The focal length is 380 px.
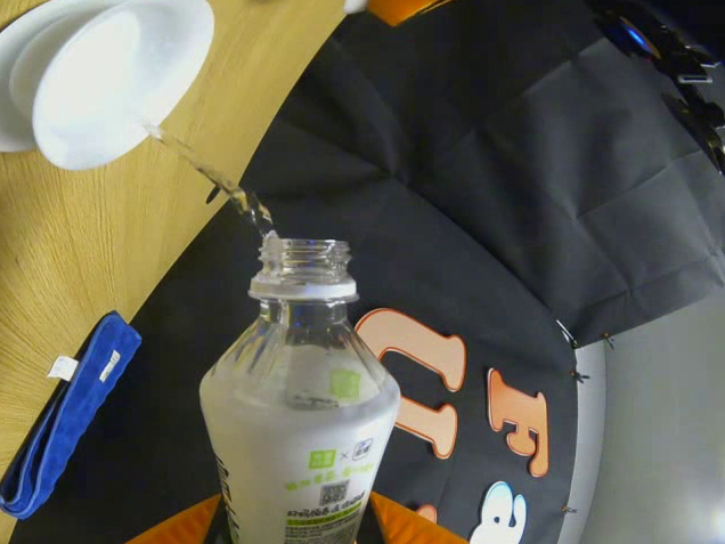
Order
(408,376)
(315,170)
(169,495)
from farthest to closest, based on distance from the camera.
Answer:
(315,170), (408,376), (169,495)

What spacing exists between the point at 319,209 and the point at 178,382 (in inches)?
18.98

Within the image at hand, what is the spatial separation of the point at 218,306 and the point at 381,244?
0.393 metres

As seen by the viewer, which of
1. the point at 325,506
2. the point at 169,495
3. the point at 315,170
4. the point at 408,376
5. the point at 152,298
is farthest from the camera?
the point at 315,170

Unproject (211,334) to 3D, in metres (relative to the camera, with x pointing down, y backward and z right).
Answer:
(0.106, -0.520, -0.232)

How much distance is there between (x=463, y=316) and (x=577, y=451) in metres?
0.728

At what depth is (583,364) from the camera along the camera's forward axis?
1.222m

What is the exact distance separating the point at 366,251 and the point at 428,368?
0.980 feet

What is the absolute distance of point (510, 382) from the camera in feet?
2.757

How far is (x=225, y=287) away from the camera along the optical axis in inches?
22.55

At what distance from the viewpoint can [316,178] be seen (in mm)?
799

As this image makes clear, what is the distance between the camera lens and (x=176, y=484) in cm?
36.5

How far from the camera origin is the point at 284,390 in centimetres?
7.6

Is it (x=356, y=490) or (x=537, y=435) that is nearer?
(x=356, y=490)

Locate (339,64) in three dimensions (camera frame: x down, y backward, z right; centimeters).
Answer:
(-56.5, -74.2, -2.3)

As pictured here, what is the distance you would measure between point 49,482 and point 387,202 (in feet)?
2.885

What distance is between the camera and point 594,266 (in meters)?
1.040

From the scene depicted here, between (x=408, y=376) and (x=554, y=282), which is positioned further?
(x=554, y=282)

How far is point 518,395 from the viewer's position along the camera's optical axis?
0.835m

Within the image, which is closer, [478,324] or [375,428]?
[375,428]

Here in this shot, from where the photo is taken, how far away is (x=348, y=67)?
0.748 meters

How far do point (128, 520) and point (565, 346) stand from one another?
1356mm

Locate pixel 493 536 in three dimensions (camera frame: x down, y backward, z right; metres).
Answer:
(0.621, -0.569, 0.333)
